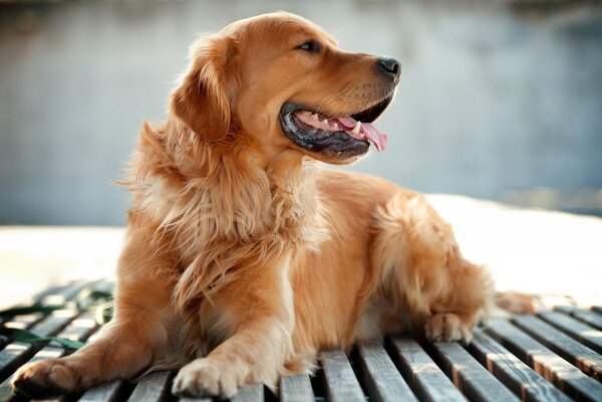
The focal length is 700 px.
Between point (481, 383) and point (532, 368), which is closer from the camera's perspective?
point (481, 383)

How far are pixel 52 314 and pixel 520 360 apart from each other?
247 centimetres

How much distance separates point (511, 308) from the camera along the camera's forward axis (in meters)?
3.82

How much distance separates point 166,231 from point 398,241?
4.00ft

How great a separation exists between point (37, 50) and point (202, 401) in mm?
10795

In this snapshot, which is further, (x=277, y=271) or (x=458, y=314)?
(x=458, y=314)

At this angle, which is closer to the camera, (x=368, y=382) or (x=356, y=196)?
(x=368, y=382)

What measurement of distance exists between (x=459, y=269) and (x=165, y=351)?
1601mm

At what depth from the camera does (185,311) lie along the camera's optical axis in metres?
2.67

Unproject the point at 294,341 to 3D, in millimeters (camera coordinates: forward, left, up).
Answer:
(2885, 27, -581)

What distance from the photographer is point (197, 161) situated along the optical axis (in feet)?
9.14

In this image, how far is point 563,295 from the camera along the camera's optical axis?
434 centimetres

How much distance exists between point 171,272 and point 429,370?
3.42 feet

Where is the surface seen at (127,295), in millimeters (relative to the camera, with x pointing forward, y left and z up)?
(2641, 658, -360)

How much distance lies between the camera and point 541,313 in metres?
3.77

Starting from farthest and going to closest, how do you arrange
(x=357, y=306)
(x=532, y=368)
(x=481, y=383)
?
1. (x=357, y=306)
2. (x=532, y=368)
3. (x=481, y=383)

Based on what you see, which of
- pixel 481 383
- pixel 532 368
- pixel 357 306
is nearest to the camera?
pixel 481 383

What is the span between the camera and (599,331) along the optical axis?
11.0ft

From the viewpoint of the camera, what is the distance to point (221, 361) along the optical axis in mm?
2223

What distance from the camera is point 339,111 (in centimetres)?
288

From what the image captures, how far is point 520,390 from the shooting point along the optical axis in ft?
7.75

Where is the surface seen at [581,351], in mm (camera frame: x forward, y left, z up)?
(2861, -1154, -618)

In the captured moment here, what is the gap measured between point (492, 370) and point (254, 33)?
5.53 feet
